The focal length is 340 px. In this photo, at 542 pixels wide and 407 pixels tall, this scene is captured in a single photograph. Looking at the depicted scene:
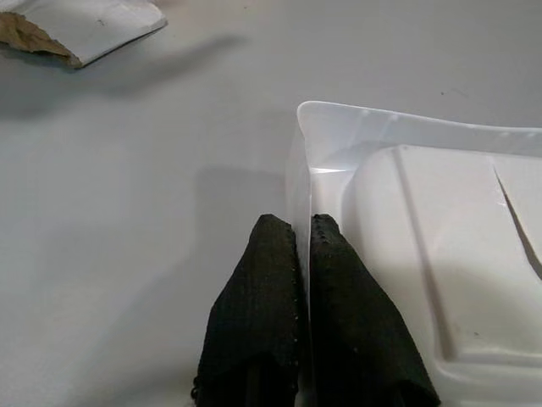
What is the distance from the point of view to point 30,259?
10.3 centimetres

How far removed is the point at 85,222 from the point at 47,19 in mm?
103

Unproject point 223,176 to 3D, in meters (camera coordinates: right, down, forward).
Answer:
(-0.018, -0.008, 0.130)

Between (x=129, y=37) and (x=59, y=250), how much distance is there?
120 mm

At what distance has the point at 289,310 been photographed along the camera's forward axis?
60 mm

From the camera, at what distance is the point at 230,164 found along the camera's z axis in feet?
0.44

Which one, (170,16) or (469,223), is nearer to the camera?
(469,223)

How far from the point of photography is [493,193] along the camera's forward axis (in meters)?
0.10

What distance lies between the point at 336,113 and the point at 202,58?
0.327ft

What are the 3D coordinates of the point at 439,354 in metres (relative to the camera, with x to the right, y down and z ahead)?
(0.036, 0.033, 0.072)

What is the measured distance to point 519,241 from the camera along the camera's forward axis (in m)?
0.09

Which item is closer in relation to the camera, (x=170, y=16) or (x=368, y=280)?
(x=368, y=280)

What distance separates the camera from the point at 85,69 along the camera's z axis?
0.544 ft

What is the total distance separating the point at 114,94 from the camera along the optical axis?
0.16 m

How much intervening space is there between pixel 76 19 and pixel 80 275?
0.12 metres

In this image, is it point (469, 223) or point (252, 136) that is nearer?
point (469, 223)

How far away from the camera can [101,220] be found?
0.11 metres

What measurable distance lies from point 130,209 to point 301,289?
72mm

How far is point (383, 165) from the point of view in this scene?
10.6cm

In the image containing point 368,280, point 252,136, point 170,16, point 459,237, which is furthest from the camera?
point 170,16

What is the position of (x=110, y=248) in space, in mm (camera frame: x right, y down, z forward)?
(-51, 16, 107)

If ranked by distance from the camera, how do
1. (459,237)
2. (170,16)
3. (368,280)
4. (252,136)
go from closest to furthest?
1. (368,280)
2. (459,237)
3. (252,136)
4. (170,16)
